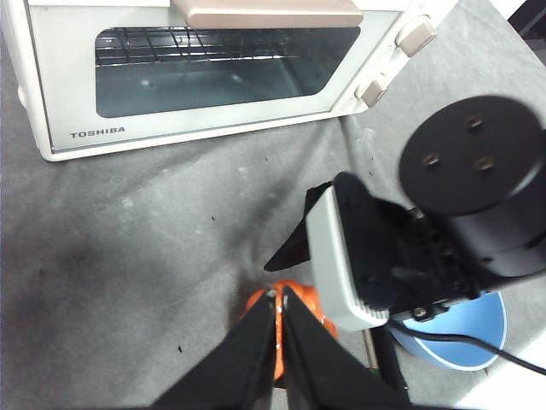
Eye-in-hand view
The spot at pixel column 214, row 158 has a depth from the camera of 0.417 m.
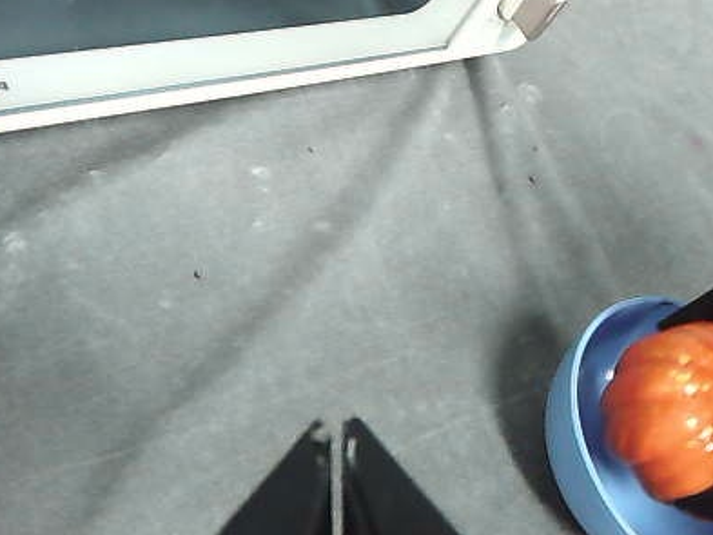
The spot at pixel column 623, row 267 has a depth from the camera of 0.493 m.
